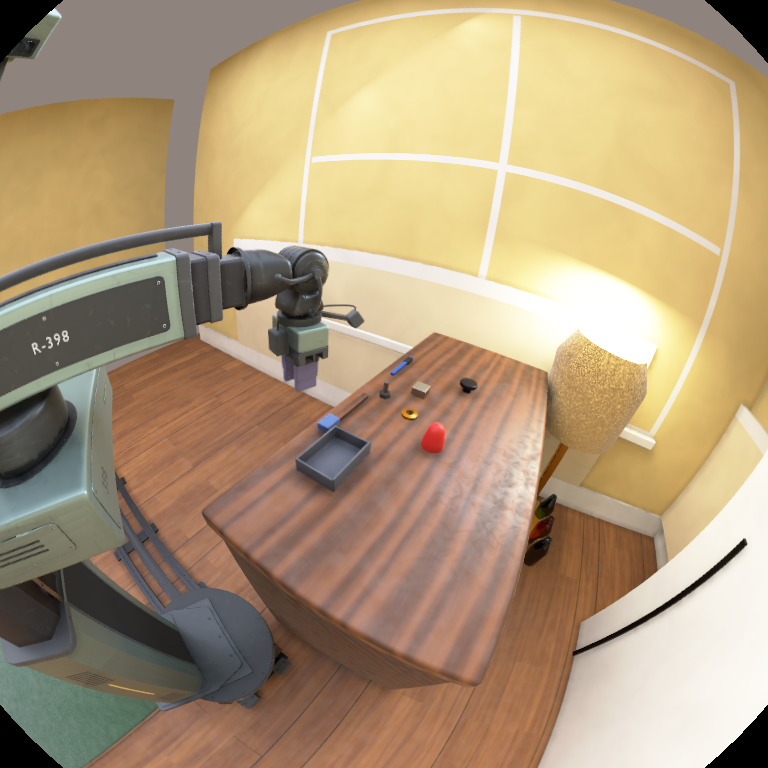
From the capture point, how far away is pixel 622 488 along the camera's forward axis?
4.433 ft

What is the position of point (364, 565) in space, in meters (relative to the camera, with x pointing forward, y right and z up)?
(0.439, -0.032, -0.302)

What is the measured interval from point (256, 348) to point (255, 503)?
216.2 centimetres

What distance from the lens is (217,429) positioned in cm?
181.6

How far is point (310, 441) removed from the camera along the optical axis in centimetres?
68.2

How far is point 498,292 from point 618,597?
1.789 m

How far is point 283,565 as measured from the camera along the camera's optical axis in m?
0.415

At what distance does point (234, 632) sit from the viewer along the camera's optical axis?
0.666 m

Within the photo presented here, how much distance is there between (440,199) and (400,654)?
1.640 metres

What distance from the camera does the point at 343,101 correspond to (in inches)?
47.60

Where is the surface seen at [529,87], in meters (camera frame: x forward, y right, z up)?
(0.788, 0.674, 1.374)

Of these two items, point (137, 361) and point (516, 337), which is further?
point (137, 361)

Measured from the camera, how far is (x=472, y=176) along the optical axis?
115.1cm

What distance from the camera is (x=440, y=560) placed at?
0.460 metres

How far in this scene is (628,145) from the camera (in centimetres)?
70.5

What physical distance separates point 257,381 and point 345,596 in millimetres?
2250

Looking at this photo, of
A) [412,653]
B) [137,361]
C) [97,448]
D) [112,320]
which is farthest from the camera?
[137,361]

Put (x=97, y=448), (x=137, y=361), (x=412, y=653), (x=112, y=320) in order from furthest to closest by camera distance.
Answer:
(x=137, y=361), (x=412, y=653), (x=97, y=448), (x=112, y=320)

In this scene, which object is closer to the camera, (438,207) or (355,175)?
(438,207)

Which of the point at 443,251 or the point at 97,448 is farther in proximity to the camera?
the point at 443,251

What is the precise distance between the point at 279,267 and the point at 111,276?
8.12 inches

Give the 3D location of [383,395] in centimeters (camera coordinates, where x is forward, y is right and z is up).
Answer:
(86.7, -0.1, -3.3)

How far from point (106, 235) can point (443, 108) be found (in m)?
3.564
